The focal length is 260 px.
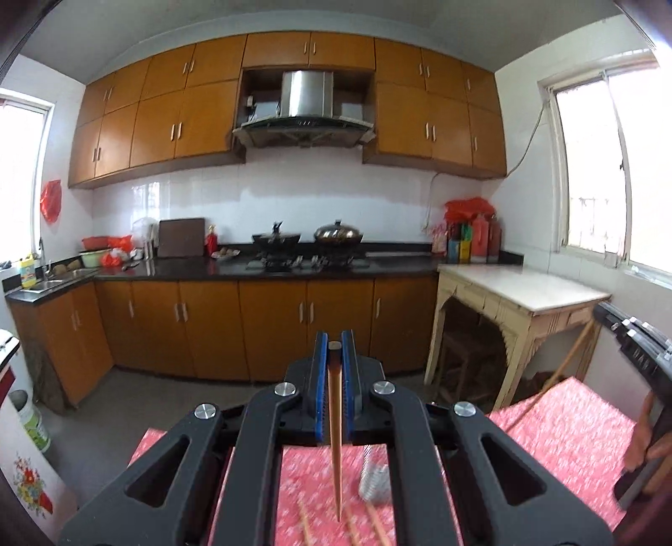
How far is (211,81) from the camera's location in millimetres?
1201

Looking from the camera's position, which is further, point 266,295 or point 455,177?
point 455,177

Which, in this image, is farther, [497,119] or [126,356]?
[497,119]

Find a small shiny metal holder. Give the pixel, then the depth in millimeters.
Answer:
(374, 482), 301 millimeters

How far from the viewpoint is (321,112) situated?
1421 millimetres

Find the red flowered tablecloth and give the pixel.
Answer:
[558,424]

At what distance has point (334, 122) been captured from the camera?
52.14 inches

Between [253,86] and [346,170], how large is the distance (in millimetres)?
985

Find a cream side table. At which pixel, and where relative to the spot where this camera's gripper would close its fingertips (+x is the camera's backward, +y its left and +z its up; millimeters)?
(521,289), offset (-775, -799, -35)

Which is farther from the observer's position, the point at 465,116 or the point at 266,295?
the point at 465,116

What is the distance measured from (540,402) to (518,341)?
311 millimetres

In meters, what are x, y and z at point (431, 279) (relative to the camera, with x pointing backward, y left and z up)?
(-1.469, -0.567, -0.037)

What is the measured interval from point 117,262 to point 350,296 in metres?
1.739

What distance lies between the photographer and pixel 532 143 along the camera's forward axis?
1.269 metres

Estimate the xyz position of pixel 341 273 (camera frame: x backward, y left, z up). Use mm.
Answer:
(-1406, -31, 1)

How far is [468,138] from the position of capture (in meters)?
1.508

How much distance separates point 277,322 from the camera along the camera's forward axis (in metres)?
1.405

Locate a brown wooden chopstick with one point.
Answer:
(336, 440)

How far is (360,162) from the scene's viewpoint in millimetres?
1817

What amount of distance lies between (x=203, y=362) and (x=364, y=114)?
6.696ft

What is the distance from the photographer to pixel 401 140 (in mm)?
1457
